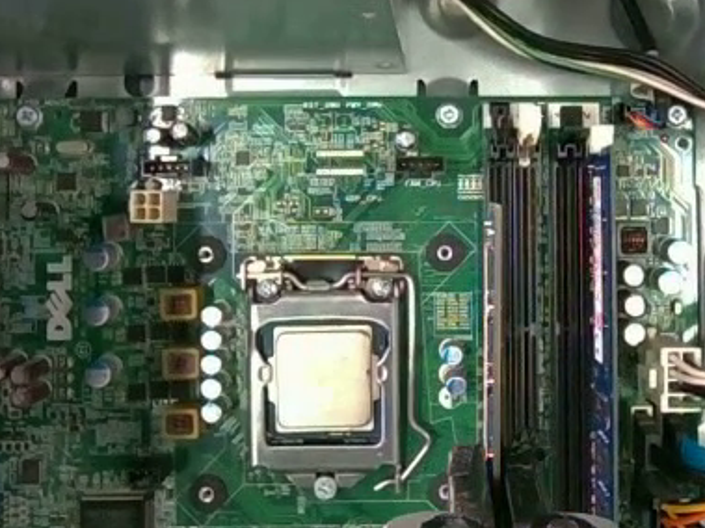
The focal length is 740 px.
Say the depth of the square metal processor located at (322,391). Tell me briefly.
Along the camera's viewing axis, the square metal processor located at (322,391) is 0.226 meters out.

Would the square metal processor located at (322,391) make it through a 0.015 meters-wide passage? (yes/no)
no

